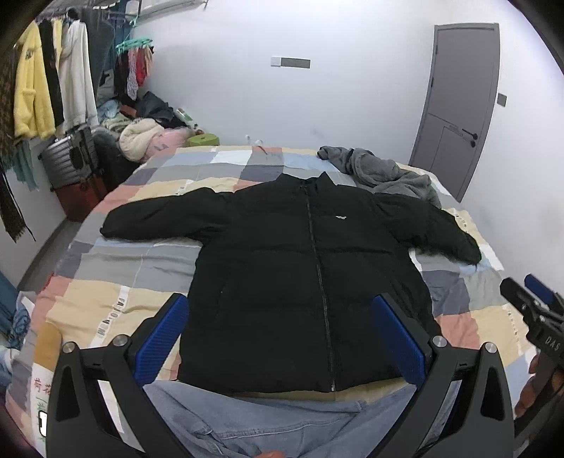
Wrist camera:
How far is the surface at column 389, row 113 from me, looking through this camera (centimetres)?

approx. 167.2 centimeters

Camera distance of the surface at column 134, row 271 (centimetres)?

approx. 47.5 centimeters

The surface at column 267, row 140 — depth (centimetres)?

approx. 195.3 centimeters

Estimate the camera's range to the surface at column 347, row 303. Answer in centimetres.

approx. 40.1 centimeters

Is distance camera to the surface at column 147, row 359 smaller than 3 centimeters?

no

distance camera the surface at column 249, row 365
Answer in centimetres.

approx. 30.5 centimeters

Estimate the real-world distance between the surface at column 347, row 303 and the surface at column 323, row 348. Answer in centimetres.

approx. 11.1 centimeters

